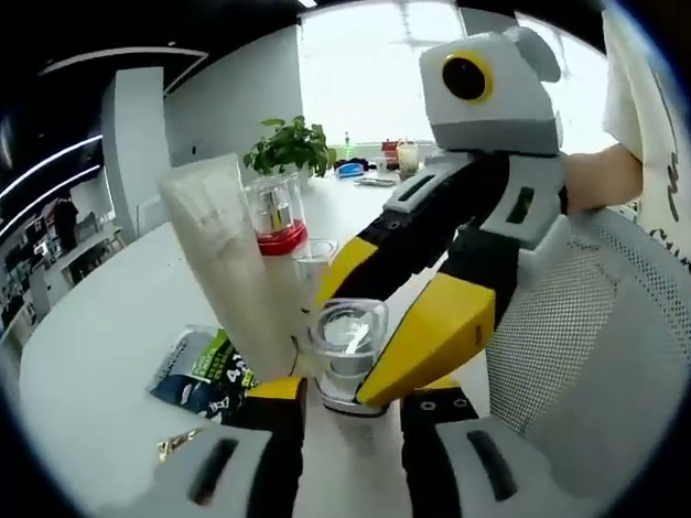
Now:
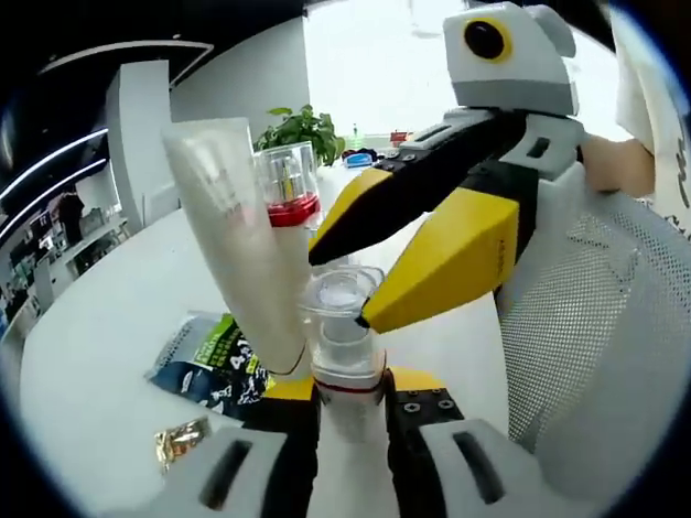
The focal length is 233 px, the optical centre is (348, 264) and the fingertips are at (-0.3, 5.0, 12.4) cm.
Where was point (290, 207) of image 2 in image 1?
[279, 237]
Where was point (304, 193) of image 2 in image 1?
[292, 222]
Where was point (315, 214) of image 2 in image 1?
[302, 243]
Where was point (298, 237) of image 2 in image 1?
[287, 265]
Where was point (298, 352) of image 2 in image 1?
[290, 365]
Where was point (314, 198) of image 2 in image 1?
[301, 227]
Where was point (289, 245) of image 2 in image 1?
[279, 272]
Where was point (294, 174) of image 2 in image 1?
[282, 205]
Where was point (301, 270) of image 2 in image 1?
[290, 294]
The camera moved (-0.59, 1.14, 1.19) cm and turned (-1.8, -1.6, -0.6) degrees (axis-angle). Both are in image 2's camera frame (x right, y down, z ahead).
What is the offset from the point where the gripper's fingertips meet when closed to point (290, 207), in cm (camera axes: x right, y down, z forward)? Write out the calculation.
Same point in image 1: (279, 237)
Lens distortion: small
Without the rotation = (279, 237) rotated by (1.8, 1.6, 0.6) degrees = (286, 229)
Parallax in y = 229 − 207 = 22 px
Pixels from centre = 229 − 264 = -35 px
Depth = (focal length × move down − pixels from centre × move ahead) ÷ parallax = (233 × 1.14 − (-35) × 1.19) ÷ 22 = (265.62 − (-41.65)) ÷ 22 = 307.27 ÷ 22 = 14.0 cm
Right of the camera ≈ -3.7 cm
Down from the camera ≈ -3.5 cm
Offset = (right, down, depth) − fingertips = (-3.7, -3.5, 14.0) − (-0.3, 5.0, 12.4) = (-3.4, -8.5, 1.6) cm
Would closing now pinch that exact spot? no
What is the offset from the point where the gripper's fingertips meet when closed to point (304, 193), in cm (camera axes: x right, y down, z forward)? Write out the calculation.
Same point in image 1: (292, 222)
Lens distortion: too large to triangulate
Depth ≈ 14.1 cm
Right of the camera ≈ -2.8 cm
Down from the camera ≈ -4.5 cm
Offset = (right, down, depth) − fingertips = (-2.8, -4.5, 14.1) − (-0.3, 5.0, 12.4) = (-2.5, -9.5, 1.7) cm
Would closing now pinch that exact spot? no
